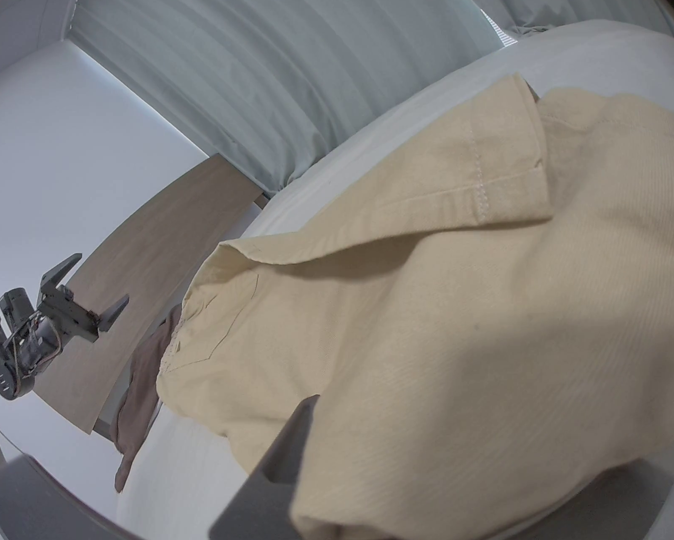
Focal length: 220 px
Input: Report the depth value at the spot at pixel [161, 163]. Answer in cm. Roughly is fine. Use a full sentence.
Output: The camera's distance to the spot at pixel [161, 163] comes out to 94 centimetres.
Input: Estimate depth: the spot at pixel [173, 283]. Answer in cm. Roughly is fine. Use a full sentence.
Output: The camera sees the spot at pixel [173, 283] at a depth of 79 centimetres.
Input: Between the spot at pixel [161, 163] and the spot at pixel [173, 283], how far is it (cm)? Roughly is fine. Use a full sentence.
Output: The vector from the spot at pixel [173, 283] to the spot at pixel [161, 163] has a length of 74 centimetres.
Input: Distance of the spot at pixel [336, 83] from the lens (cm)? Roughly is fine. Use a full sentence.
Output: From where the picture was taken, the spot at pixel [336, 83] is about 81 centimetres away.
Input: what depth is the spot at pixel [201, 178] at
Answer in cm. Roughly is fine. Use a full sentence.
Output: The z-distance from the camera to the spot at pixel [201, 178] is 104 centimetres.
Input: Find the distance between the spot at pixel [220, 151] and the camera. Answer in cm. Roughly is fine. Use a full sentence.
Output: The camera sees the spot at pixel [220, 151] at a depth of 114 centimetres.
Input: Check whether the distance from the camera to the spot at pixel [199, 192] is below 54 centimetres. (Y/N)
Output: N.
